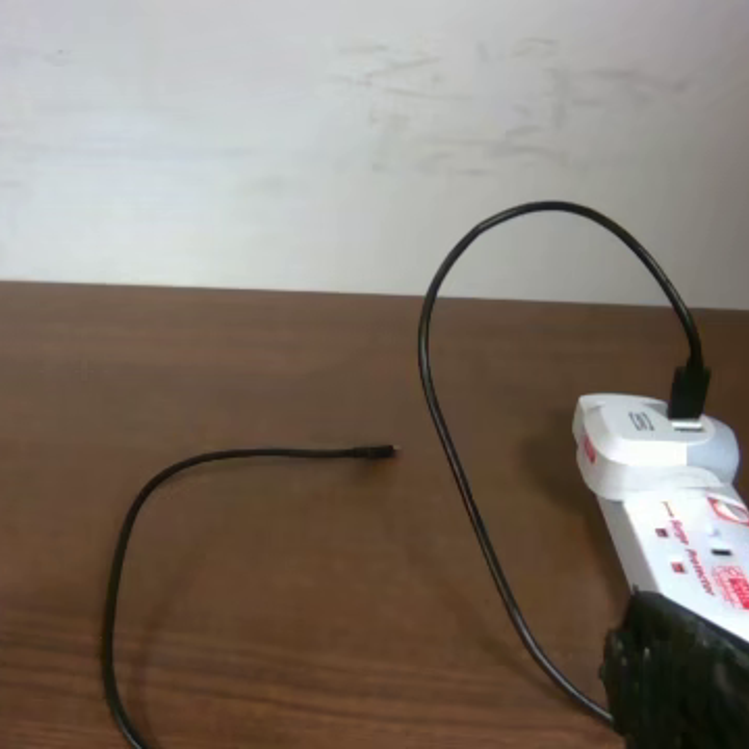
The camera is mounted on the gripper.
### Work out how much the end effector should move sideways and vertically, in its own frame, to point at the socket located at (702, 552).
0.187 meters to the right; 0.136 meters down

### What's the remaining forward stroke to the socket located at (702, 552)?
approx. 0.180 meters

